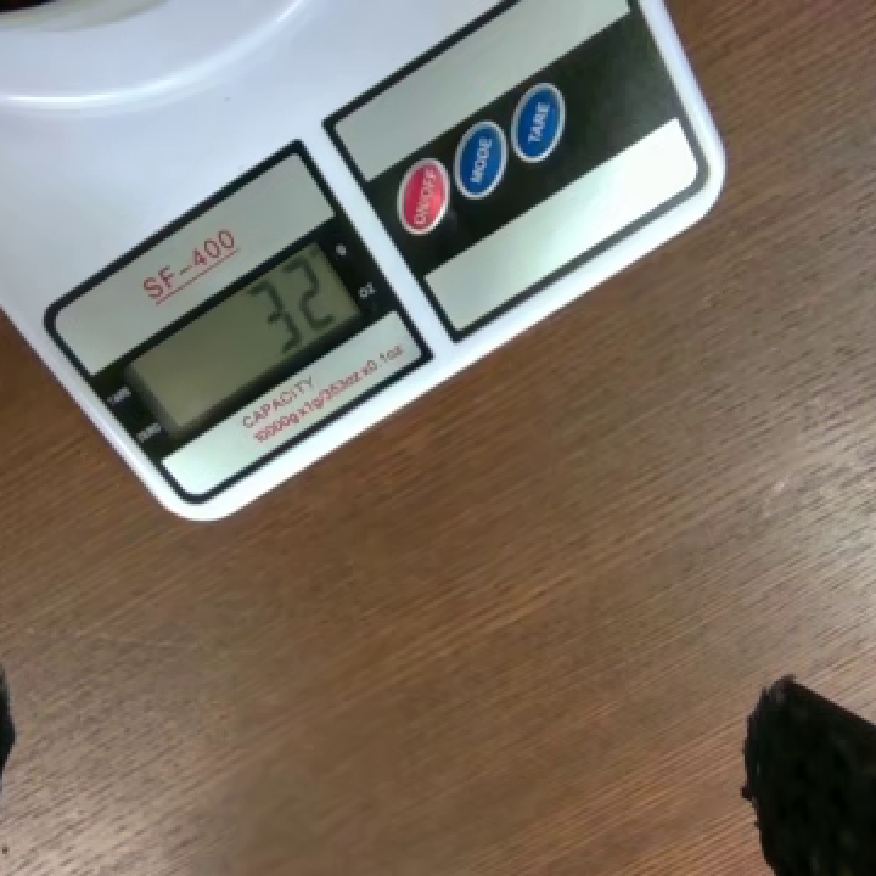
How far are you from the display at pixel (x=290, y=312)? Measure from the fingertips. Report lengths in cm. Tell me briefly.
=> My estimate: 10.5 centimetres.
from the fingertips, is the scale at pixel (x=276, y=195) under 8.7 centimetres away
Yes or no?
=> no
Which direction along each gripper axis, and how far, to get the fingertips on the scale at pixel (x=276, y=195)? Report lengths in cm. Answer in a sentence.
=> Move the gripper 2.4 centimetres left, 4.5 centimetres up and 10.3 centimetres forward.
